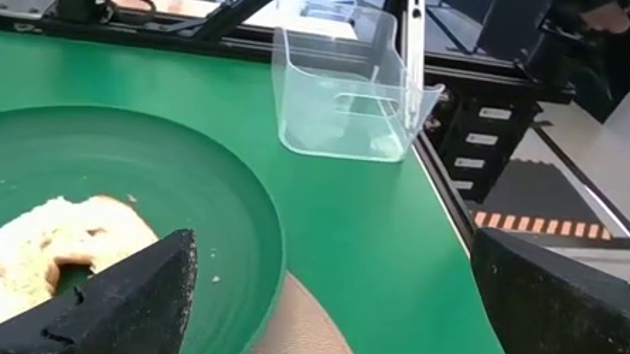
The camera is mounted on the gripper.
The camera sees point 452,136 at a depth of 65.8 centimeters.
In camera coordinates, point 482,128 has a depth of 65.8 centimeters.
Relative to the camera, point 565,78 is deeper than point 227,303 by 37.8 centimeters.
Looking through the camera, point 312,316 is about 28.4 centimeters away.
